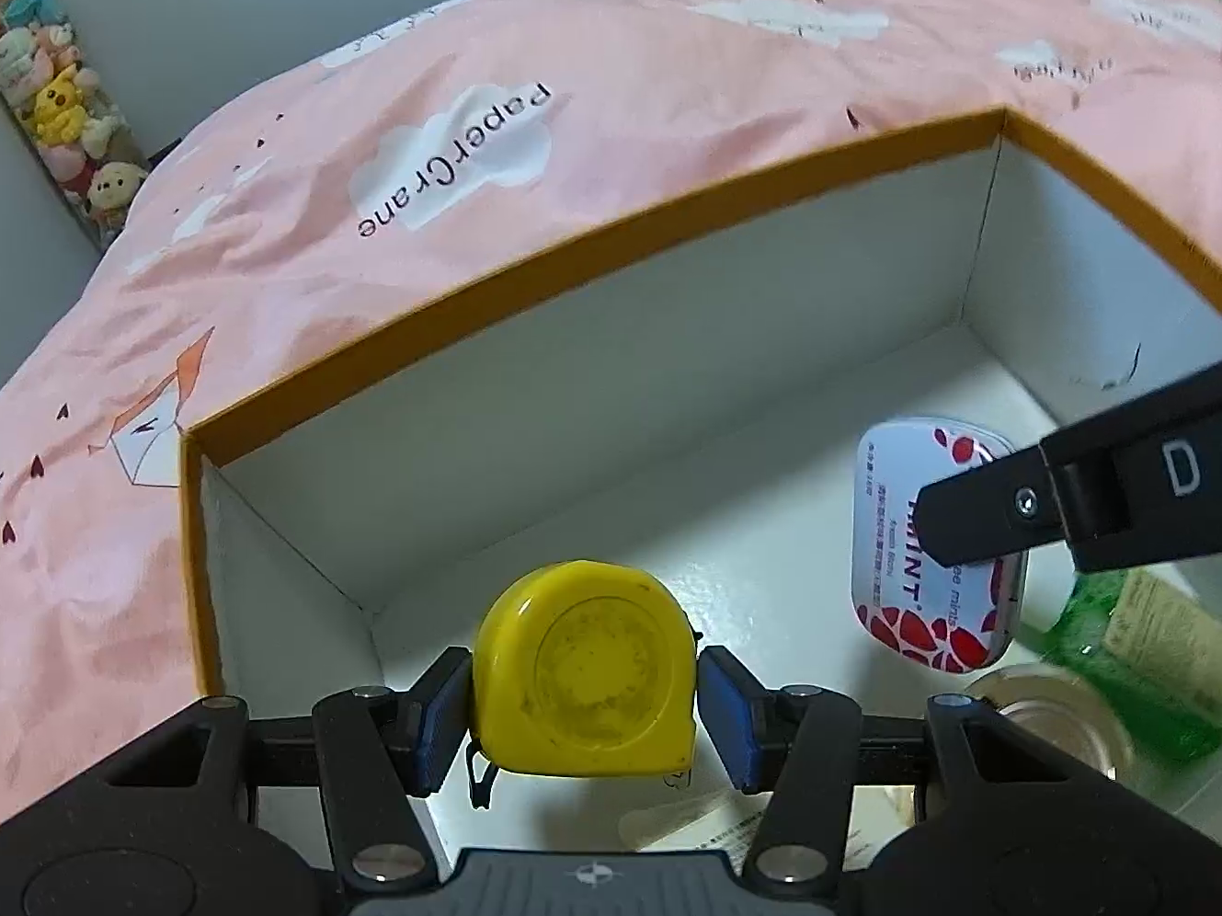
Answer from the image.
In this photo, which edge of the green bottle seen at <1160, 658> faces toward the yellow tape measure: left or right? Left
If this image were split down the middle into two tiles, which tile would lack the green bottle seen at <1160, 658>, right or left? Left
